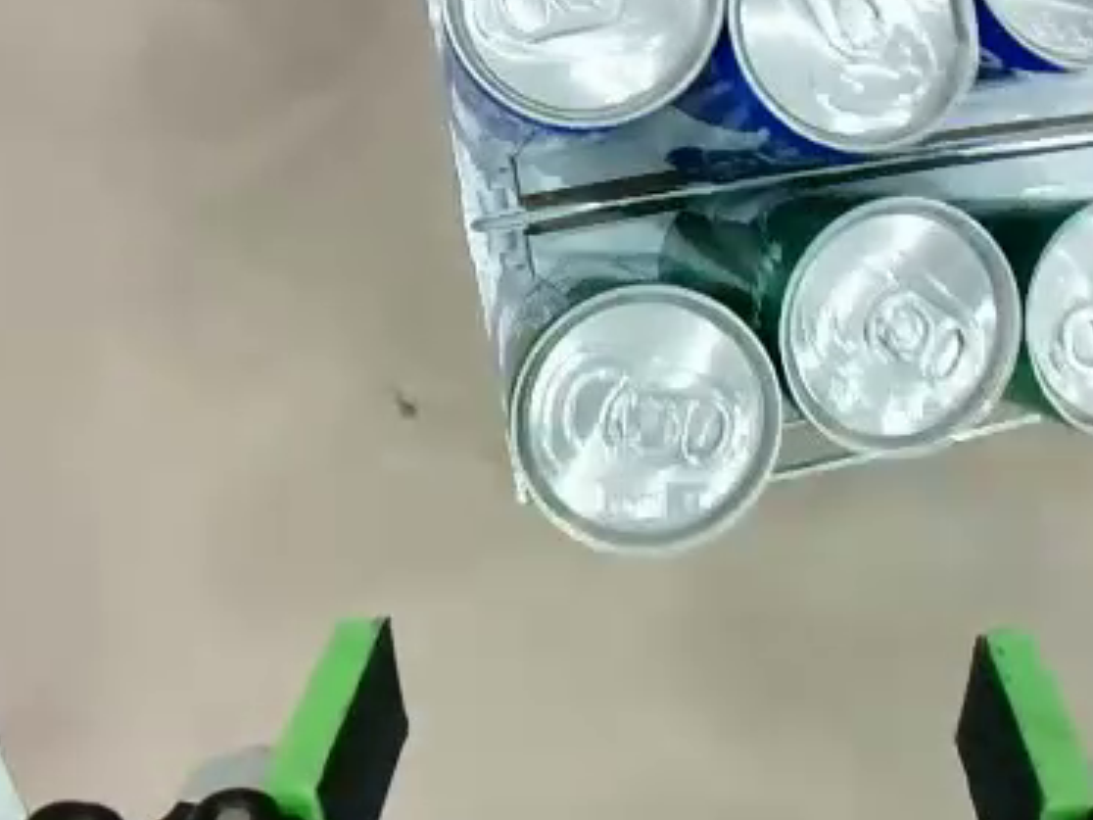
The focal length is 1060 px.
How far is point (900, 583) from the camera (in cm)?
36.7
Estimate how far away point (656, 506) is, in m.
0.202
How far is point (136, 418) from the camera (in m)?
0.316
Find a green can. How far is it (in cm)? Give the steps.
Location: (882, 301)
Edges: (843, 198), (843, 445)
Size in the image = 445 - 198 = 247 px
True size ~ 4.9 cm
Depth = focal length * true size / size in the image = 1060 * 4.9 / 247 = 21.0 cm
